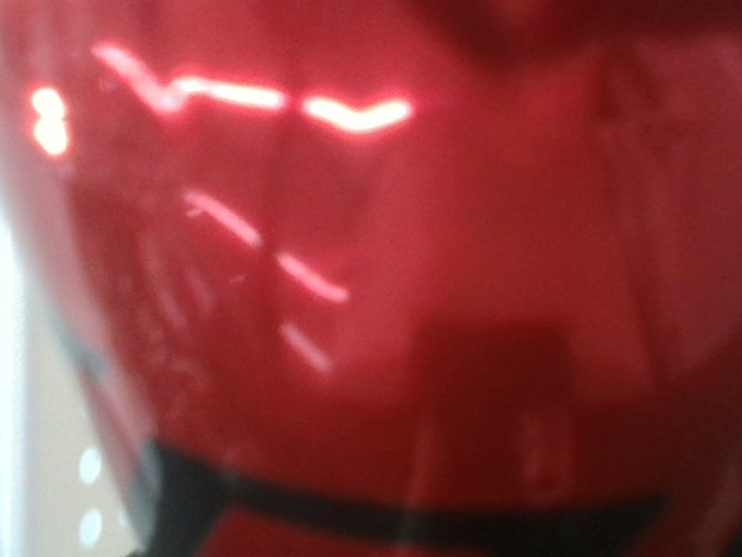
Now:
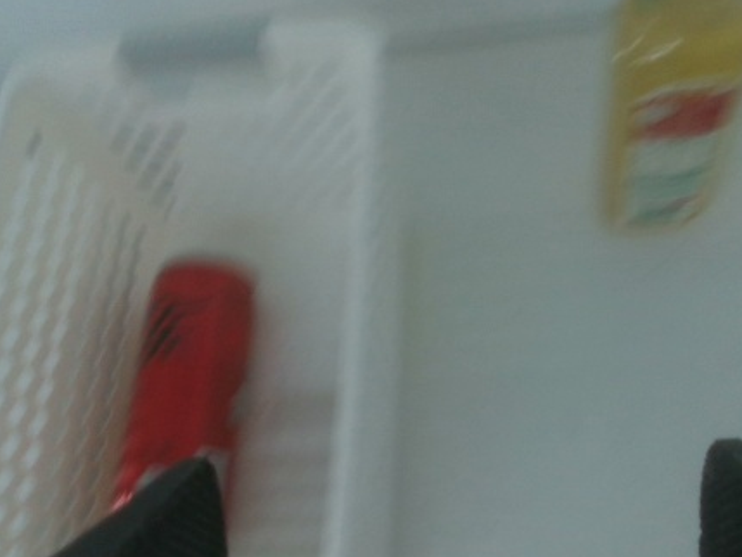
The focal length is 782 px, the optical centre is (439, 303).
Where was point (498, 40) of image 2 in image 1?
out of view
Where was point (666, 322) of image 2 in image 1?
out of view
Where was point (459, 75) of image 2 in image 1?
out of view
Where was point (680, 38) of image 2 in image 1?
out of view
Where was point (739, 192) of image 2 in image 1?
out of view
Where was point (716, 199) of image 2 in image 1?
out of view
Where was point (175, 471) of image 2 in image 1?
on the gripper
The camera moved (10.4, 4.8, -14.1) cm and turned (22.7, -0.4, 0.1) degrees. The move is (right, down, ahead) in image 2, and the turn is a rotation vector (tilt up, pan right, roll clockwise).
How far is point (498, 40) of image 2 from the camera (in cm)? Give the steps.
In image 1: out of view, so can't triangulate
Depth by eye: about 52.6 cm
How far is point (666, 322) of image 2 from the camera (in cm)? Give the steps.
In image 1: out of view, so can't triangulate
Depth by eye: about 42.9 cm
